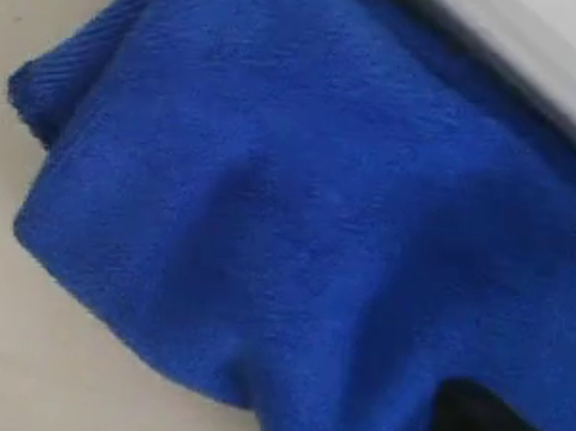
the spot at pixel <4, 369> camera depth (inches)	8.3
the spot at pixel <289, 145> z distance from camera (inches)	6.7
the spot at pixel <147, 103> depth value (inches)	6.6
